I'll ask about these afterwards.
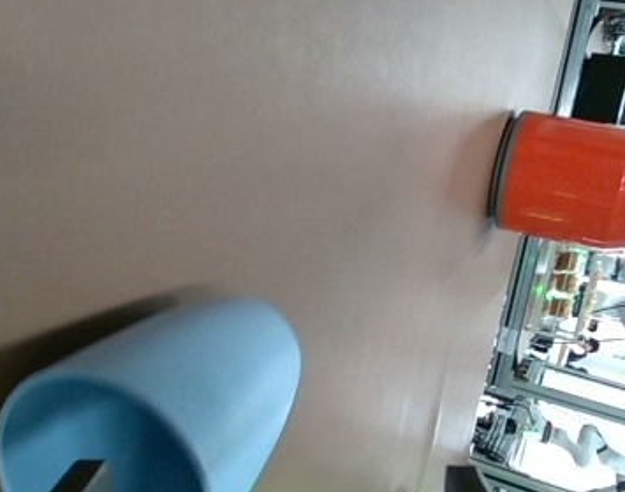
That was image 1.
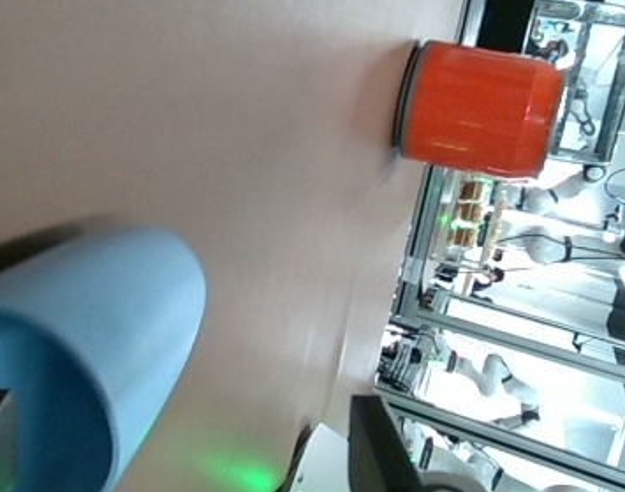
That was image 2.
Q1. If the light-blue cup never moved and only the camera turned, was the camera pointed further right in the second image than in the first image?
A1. Yes.

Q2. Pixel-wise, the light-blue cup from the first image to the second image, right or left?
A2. Left.

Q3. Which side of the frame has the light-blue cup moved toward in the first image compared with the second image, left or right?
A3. Right.

